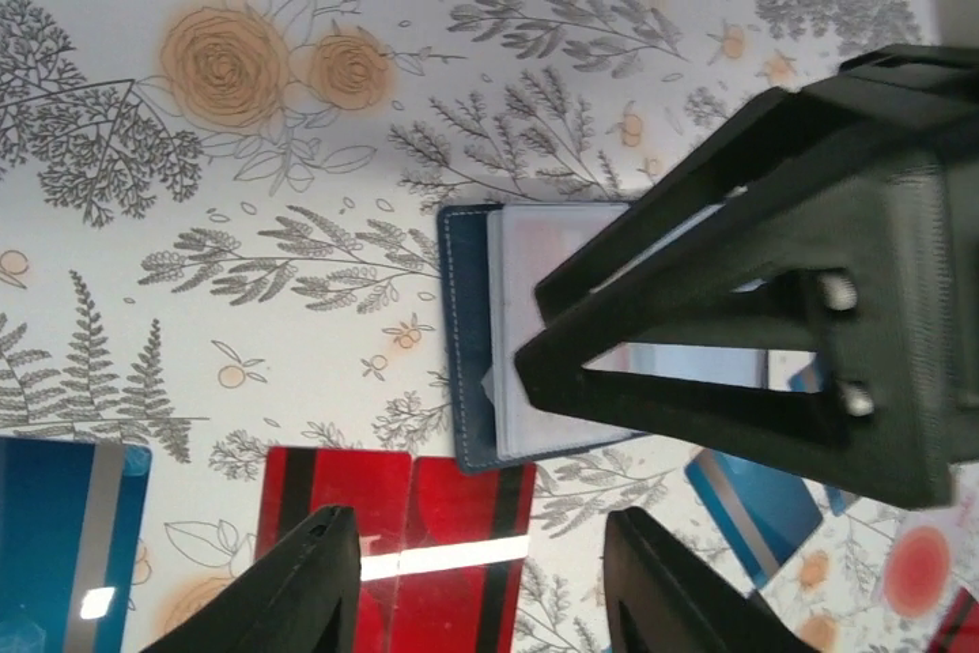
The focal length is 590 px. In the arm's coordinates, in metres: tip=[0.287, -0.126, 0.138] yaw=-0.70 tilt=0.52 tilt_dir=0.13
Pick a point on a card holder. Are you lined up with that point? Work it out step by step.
Card holder: pixel (464, 259)
Spot straight below the gripper: (355, 399)
Offset right in the image ≈ 0.043 m
Offset up in the image ≈ 0.052 m
Image right, in the arm's axes = (cos(yaw), sin(yaw)) = (cos(-0.70), sin(-0.70)) = (0.765, -0.644)
Image up, in the arm's axes = (-sin(yaw), cos(yaw)) = (0.644, 0.765)
Move = offset right · image right + offset up · image up = 0.043 · (0.765, -0.644) + 0.052 · (0.644, 0.765) = (0.066, 0.012) m
Target = tip + move = (0.287, -0.126) + (0.066, 0.012) = (0.353, -0.114) m
Length of the move = √(0.066² + 0.012²) = 0.067 m
Lined up (within 0.02 m)? 0.067 ≥ 0.02, so no
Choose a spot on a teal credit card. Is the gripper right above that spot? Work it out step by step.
Teal credit card: pixel (48, 497)
Spot straight below the gripper: (355, 399)
Offset right in the image ≈ -0.099 m
Offset up in the image ≈ -0.025 m
Image right, in the arm's axes = (cos(yaw), sin(yaw)) = (cos(-0.70), sin(-0.70)) = (0.765, -0.644)
Image up, in the arm's axes = (-sin(yaw), cos(yaw)) = (0.644, 0.765)
Move = offset right · image right + offset up · image up = -0.099 · (0.765, -0.644) + (-0.025) · (0.644, 0.765) = (-0.092, 0.045) m
Target = tip + move = (0.287, -0.126) + (-0.092, 0.045) = (0.195, -0.081) m
Length of the move = √((-0.092)² + 0.045²) = 0.102 m
Lined up (within 0.02 m)? 0.102 ≥ 0.02, so no
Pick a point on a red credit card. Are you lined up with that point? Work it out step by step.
Red credit card: pixel (443, 520)
Spot straight below the gripper: (355, 399)
Offset right in the image ≈ 0.033 m
Offset up in the image ≈ -0.052 m
Image right, in the arm's axes = (cos(yaw), sin(yaw)) = (cos(-0.70), sin(-0.70)) = (0.765, -0.644)
Image up, in the arm's axes = (-sin(yaw), cos(yaw)) = (0.644, 0.765)
Move = offset right · image right + offset up · image up = 0.033 · (0.765, -0.644) + (-0.052) · (0.644, 0.765) = (-0.008, -0.061) m
Target = tip + move = (0.287, -0.126) + (-0.008, -0.061) = (0.279, -0.187) m
Length of the move = √((-0.008)² + (-0.061)²) = 0.062 m
Lined up (within 0.02 m)? 0.062 ≥ 0.02, so no
